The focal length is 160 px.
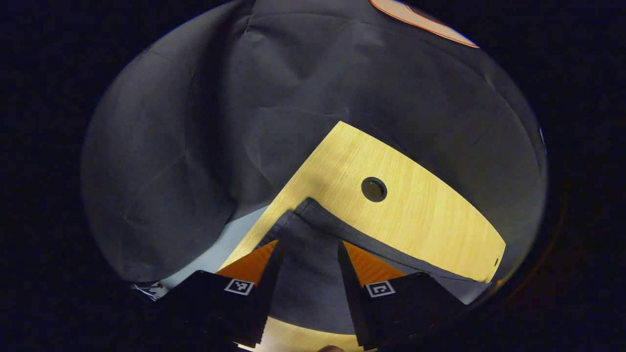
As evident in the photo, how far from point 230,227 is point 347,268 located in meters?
1.026

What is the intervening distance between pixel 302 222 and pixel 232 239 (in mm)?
905

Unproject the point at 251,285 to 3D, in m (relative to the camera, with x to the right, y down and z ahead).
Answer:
(-0.032, 0.063, 0.060)

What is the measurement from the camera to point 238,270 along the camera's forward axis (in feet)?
0.255

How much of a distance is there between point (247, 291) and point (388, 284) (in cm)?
7.2

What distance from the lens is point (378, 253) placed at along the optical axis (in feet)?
0.745

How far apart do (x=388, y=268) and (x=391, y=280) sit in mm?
25

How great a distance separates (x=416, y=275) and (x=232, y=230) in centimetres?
107.6

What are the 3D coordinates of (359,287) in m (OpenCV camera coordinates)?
(0.027, 0.069, 0.067)

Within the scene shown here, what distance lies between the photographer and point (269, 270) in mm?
93

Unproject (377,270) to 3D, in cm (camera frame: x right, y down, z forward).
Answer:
(4.4, 7.0, 8.4)

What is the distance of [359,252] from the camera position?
0.120m

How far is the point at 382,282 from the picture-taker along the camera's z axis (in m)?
0.061

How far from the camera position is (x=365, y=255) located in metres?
0.112

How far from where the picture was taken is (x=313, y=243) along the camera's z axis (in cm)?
22.4

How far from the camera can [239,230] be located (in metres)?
0.907

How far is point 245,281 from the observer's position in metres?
0.063

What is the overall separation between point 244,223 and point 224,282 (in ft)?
3.266
